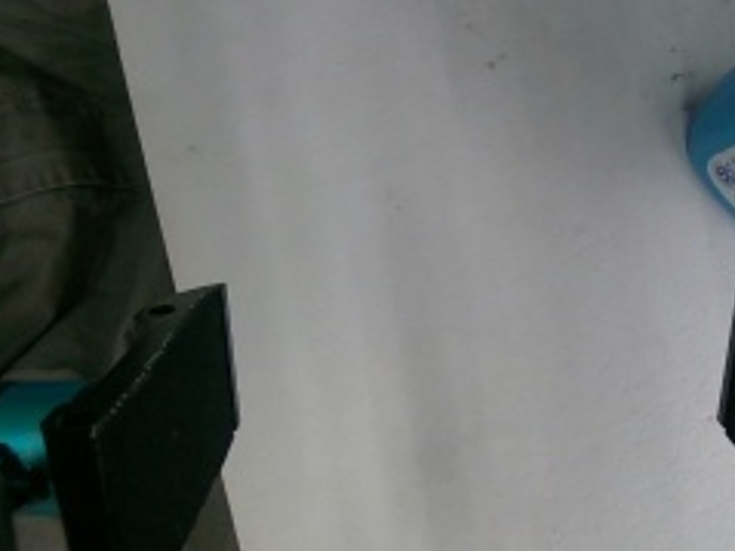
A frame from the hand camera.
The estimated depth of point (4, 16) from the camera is 0.275 m.
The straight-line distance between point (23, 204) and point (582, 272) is 0.229 m.
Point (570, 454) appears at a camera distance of 0.229 m.
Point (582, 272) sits 0.228 m from the camera.
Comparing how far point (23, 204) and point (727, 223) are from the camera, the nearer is point (727, 223).
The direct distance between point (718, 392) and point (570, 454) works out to 0.057 m.
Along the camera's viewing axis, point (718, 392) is 0.227 m out.
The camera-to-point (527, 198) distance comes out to 0.228 m.
